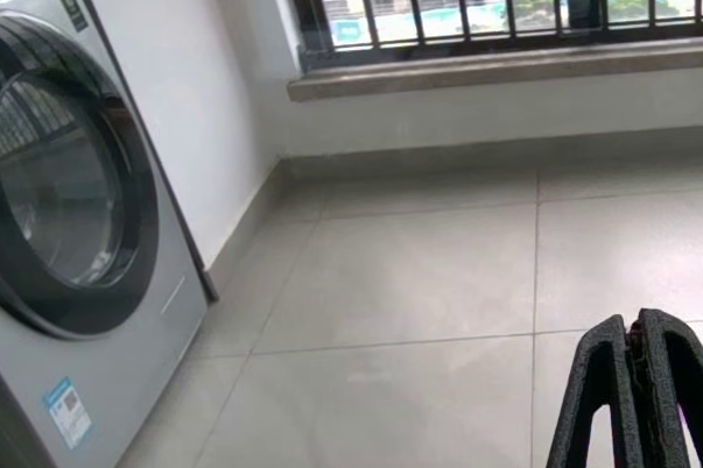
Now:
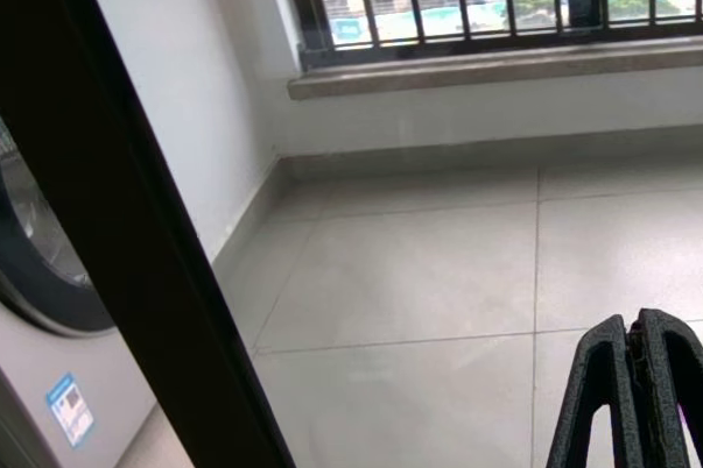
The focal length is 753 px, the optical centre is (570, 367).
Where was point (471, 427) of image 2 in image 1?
[470, 429]
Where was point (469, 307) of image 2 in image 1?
[468, 309]
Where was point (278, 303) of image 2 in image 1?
[277, 304]
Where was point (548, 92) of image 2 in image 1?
[547, 93]
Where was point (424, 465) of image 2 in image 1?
[423, 466]
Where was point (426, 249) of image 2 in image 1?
[425, 251]
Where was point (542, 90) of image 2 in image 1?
[541, 91]
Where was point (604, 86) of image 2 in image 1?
[603, 88]
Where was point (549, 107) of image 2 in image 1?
[548, 109]
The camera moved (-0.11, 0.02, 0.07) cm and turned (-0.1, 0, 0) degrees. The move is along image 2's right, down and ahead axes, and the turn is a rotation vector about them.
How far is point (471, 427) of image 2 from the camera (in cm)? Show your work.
Match in image 1: (470, 429)
Lens distortion: small
Without the rotation = (470, 429) rotated by (0.1, 0, 0) degrees = (470, 428)
Shift in x = 470 - 471 = -1 px, too small to triangulate
Depth ≈ 138.7 cm
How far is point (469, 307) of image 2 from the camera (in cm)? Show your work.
Match in image 1: (468, 309)
Lens distortion: small
Without the rotation = (468, 309) rotated by (0.1, 0, 0) degrees = (468, 308)
Shift in x = 468 - 469 = -1 px, too small to triangulate
Depth ≈ 166.5 cm
